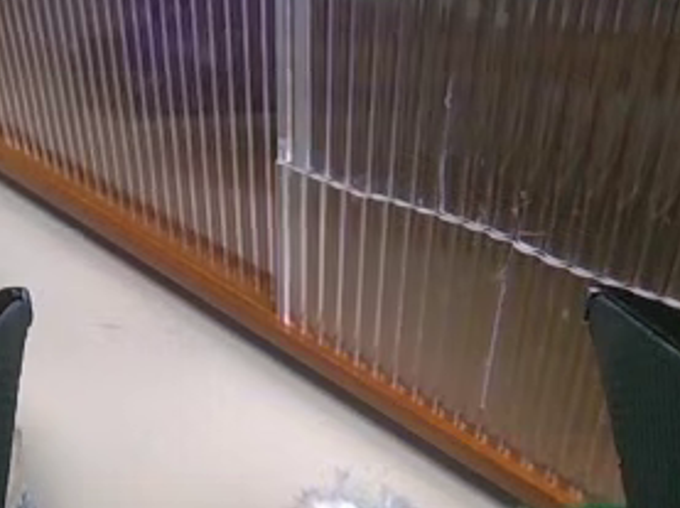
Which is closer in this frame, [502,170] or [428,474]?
[502,170]

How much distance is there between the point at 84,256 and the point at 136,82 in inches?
3.65

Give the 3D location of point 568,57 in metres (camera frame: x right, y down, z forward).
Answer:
(0.047, -0.041, 0.207)

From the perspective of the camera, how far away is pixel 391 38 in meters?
0.233

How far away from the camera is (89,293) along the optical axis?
358 millimetres

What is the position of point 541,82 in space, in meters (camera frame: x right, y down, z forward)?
(0.042, -0.037, 0.213)

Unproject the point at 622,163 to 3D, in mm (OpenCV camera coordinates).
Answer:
(58, -19, 209)

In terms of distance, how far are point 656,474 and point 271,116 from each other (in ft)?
0.630

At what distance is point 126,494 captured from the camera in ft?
0.910

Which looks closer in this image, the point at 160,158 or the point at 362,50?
the point at 362,50

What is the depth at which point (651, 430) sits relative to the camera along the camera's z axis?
97 mm

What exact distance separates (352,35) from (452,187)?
1.76 inches

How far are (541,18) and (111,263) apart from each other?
0.218 m

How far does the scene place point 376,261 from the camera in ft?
0.886

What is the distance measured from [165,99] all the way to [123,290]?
0.287 feet

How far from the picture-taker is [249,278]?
0.319 metres

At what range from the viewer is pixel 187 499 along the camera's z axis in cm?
27.8

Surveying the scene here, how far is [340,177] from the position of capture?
26.5cm

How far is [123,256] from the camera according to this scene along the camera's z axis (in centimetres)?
37.6

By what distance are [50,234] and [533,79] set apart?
9.38 inches
